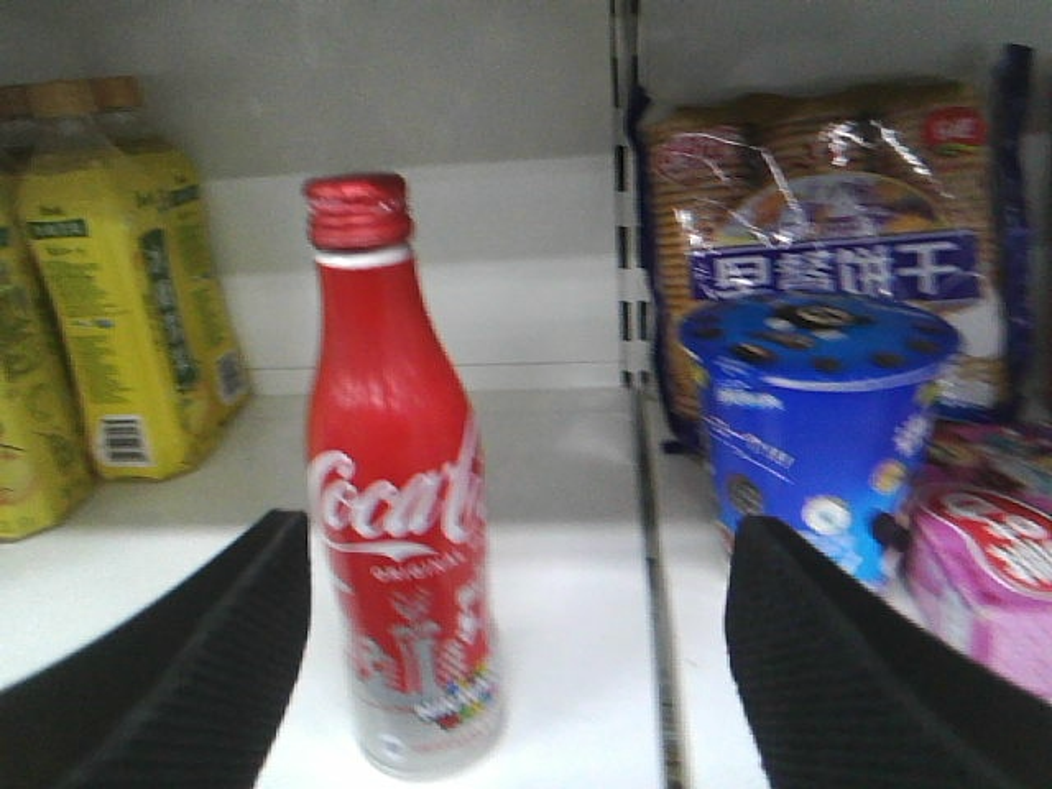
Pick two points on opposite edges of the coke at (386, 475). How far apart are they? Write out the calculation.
Actual span ≈ 5.0 cm
Opposite edges: (308, 482), (481, 468)
Span in the image = √((481 - 308)² + (482 - 468)²) = 174 px
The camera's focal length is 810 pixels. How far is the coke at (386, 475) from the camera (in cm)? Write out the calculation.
Distance from the camera = focal length · actual span / span in the image = 810 · 5.0 / 174 = 23.3 cm
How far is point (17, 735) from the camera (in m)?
0.063
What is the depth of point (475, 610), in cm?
25.6
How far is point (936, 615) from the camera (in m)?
0.299
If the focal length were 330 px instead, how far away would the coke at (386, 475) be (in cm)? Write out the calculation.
Distance from the camera = focal length · actual span / span in the image = 330 · 5.0 / 174 = 9.5 cm
